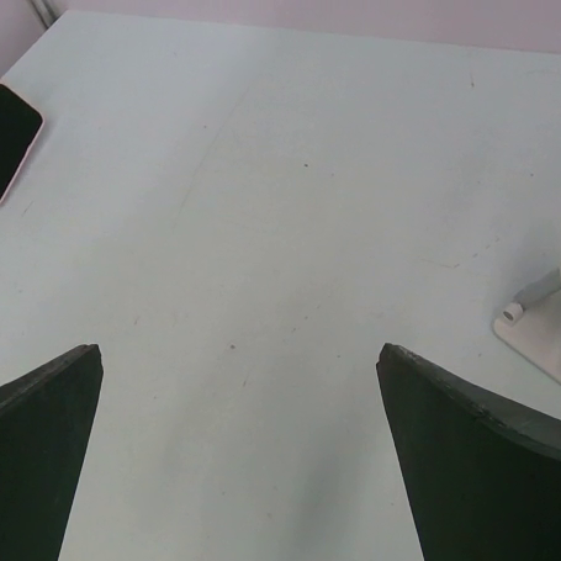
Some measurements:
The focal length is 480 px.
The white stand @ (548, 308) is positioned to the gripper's right.
